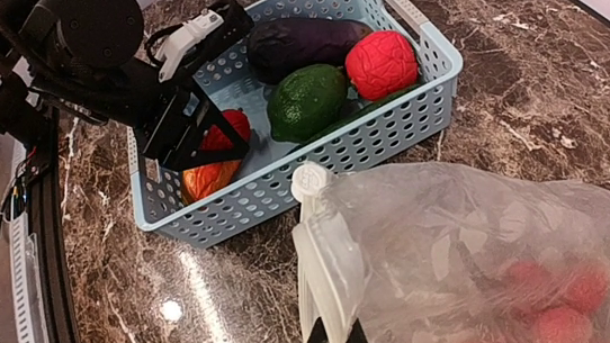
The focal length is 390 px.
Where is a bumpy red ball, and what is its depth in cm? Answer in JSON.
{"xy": [382, 64], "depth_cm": 34.2}
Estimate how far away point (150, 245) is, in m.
0.365
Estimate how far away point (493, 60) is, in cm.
38.3
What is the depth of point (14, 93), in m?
0.438
